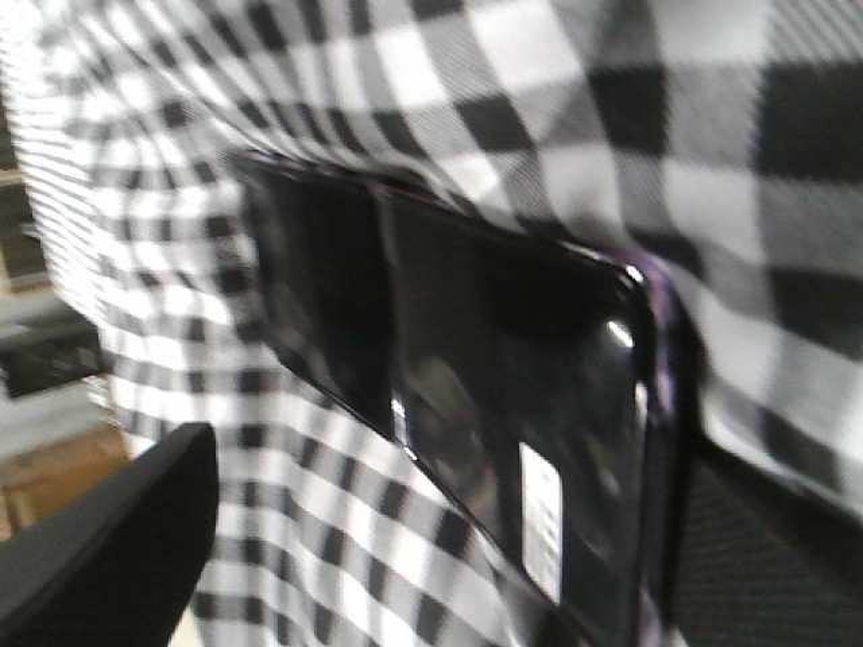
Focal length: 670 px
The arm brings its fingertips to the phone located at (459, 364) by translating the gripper 0.2 inches right, 0.4 inches up and 0.8 inches forward.
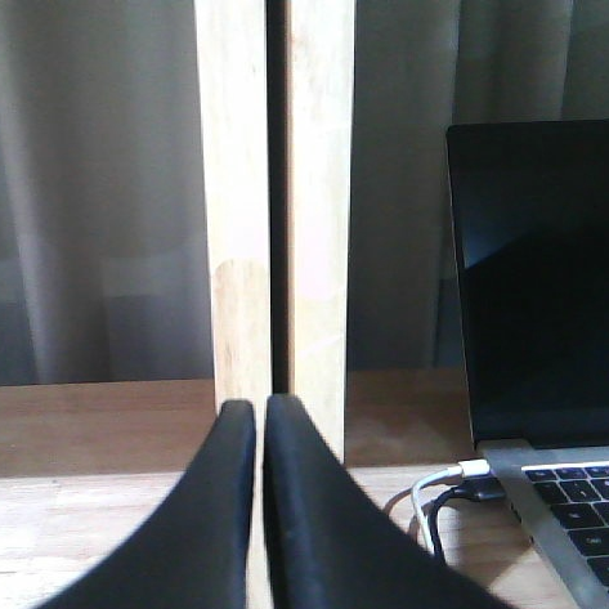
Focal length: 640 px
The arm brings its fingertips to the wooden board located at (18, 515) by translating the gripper 5.5 inches left, 7.8 inches down and 8.1 inches forward.
